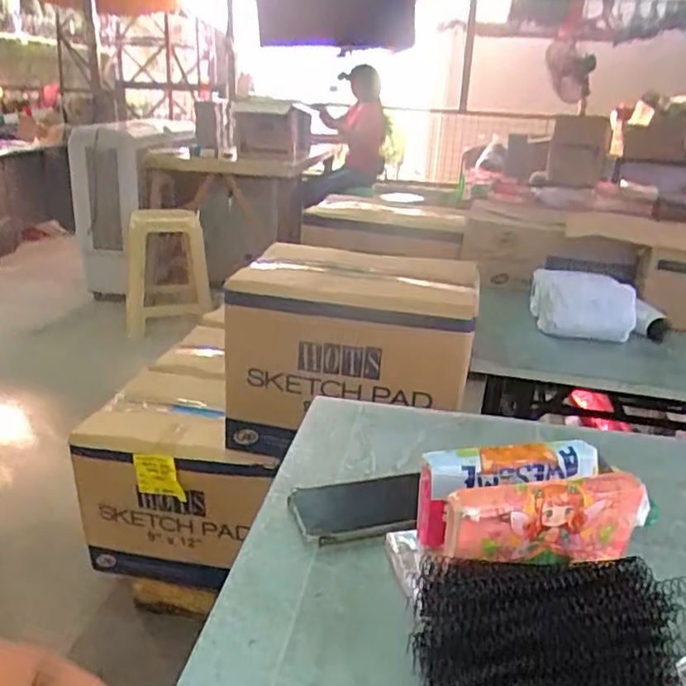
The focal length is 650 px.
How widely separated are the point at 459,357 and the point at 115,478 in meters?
0.830

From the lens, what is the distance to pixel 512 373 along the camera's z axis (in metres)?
1.402

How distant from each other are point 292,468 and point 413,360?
1.860ft

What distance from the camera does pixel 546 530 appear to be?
0.496 metres

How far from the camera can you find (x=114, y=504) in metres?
1.519

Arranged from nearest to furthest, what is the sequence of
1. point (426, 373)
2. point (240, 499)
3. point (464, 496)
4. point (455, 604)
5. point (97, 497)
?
point (455, 604) → point (464, 496) → point (426, 373) → point (240, 499) → point (97, 497)

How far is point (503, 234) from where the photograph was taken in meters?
2.009

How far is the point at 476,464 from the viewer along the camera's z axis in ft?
1.747

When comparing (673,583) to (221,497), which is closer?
(673,583)

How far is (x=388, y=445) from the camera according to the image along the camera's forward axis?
31.17 inches

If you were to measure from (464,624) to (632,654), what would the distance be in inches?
4.62

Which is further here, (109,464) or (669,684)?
(109,464)

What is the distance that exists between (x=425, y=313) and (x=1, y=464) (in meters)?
1.927

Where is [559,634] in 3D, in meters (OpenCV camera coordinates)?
(0.141, 0.191, 0.423)

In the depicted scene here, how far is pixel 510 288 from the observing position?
6.706 ft

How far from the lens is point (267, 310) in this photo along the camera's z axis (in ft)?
4.127

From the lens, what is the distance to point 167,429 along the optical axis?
1.490 meters

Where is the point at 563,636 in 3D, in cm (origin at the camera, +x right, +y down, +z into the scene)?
(14.4, 19.2, 42.2)

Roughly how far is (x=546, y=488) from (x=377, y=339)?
29.55 inches

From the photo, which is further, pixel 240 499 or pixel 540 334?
pixel 540 334

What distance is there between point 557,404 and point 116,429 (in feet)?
3.368

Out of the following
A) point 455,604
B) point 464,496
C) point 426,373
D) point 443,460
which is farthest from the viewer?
point 426,373

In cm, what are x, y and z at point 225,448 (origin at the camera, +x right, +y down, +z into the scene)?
(-25.6, 22.9, 140.2)
